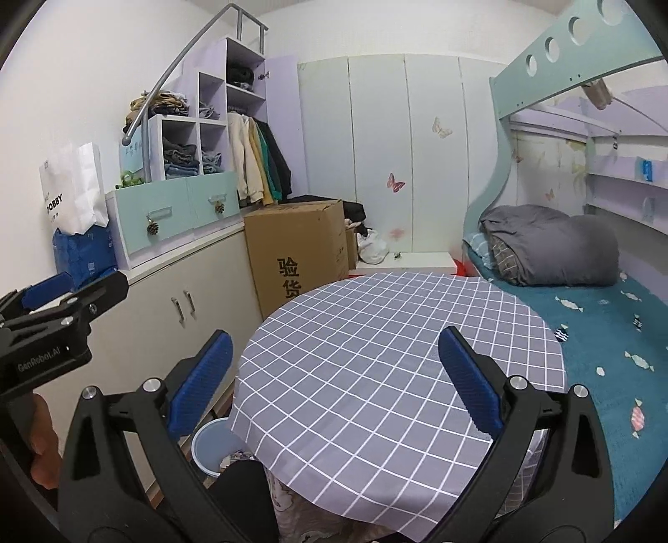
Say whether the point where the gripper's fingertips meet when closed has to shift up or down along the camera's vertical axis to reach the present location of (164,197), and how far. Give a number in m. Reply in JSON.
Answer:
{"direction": "up", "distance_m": 0.276}

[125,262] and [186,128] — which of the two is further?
[186,128]

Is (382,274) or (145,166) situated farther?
(145,166)

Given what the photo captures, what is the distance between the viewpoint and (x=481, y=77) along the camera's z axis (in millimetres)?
1265

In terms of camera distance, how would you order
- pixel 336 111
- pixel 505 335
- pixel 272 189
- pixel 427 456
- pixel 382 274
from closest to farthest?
pixel 427 456
pixel 505 335
pixel 382 274
pixel 272 189
pixel 336 111

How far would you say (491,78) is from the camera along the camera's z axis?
1.219 meters

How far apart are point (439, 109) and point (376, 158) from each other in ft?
1.895

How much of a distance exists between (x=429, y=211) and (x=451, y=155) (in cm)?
43.4

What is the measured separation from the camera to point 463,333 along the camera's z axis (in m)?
0.393

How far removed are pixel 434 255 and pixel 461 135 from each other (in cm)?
86.6

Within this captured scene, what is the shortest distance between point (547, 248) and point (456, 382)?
1315mm

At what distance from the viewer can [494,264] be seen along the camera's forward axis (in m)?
1.252

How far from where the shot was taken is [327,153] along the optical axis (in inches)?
67.41

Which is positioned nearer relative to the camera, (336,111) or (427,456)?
(427,456)

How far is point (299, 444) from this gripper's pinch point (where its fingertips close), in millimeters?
207

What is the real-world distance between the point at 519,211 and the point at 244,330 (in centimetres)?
181.0

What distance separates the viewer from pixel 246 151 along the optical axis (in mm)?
1294

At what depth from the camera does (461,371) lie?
0.083 m

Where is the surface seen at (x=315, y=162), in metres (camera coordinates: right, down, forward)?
(-0.142, -0.678, 1.751)

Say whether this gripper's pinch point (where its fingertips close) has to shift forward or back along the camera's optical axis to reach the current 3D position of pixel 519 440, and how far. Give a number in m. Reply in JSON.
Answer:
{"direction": "back", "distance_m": 0.089}

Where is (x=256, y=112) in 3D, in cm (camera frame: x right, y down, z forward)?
(-57.8, -106.3, 162.2)

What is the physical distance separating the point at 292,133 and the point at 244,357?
1631 mm

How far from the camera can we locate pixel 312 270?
1.230m

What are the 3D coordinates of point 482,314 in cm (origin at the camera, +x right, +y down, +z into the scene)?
(28.8, 11.3, 43.7)

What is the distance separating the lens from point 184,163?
0.954 metres

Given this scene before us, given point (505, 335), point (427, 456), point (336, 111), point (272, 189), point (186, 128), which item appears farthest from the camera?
point (336, 111)

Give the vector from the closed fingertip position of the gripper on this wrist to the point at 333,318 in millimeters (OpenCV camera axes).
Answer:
(-4, 84, 364)
